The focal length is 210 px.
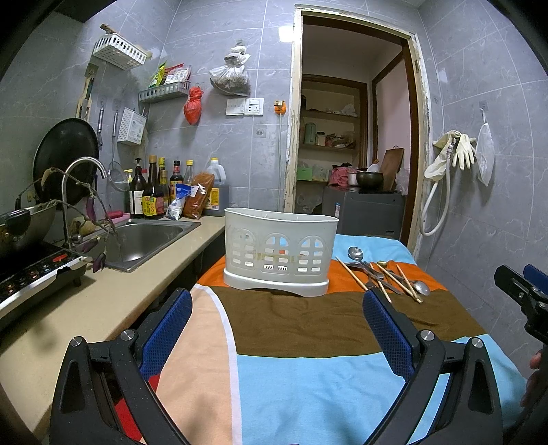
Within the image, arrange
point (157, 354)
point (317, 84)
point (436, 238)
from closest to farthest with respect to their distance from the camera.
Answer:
point (157, 354), point (436, 238), point (317, 84)

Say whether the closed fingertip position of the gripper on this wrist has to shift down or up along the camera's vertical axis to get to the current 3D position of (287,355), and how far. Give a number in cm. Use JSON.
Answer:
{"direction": "down", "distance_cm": 10.7}

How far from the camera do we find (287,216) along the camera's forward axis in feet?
1.250

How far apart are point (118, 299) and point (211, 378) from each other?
0.703 ft

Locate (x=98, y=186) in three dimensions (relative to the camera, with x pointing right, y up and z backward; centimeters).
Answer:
(-72.0, 18.3, -61.9)

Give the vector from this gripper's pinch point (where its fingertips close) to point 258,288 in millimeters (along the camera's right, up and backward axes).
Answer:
(-28, -62, -215)

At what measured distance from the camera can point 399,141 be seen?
4.426 ft

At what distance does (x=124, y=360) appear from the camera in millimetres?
48

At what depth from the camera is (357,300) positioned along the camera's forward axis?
1.047 ft

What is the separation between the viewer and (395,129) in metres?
1.399

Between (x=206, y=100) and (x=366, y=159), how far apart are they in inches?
68.75

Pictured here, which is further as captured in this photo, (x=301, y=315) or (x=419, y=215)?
(x=419, y=215)

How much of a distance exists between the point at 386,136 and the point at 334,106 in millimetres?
760

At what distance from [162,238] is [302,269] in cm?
62.2

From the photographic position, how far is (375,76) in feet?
5.111

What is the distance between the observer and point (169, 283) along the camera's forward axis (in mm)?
370

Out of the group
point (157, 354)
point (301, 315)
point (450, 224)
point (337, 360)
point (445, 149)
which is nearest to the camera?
point (157, 354)

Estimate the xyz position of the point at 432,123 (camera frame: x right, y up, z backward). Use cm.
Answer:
(84.6, 57.9, -78.5)

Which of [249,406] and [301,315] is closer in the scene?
[249,406]

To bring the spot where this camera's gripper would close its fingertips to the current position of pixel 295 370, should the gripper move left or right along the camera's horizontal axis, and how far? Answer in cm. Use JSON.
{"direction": "right", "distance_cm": 2.1}

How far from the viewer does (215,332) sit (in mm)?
240

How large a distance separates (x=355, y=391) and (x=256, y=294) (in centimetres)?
22.0

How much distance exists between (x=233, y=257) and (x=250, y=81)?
879 millimetres

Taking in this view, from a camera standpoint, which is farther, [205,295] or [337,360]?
[205,295]

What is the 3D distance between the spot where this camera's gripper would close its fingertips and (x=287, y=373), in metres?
0.125

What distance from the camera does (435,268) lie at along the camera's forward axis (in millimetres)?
896

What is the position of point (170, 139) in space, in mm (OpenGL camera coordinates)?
(-526, 459, -889)
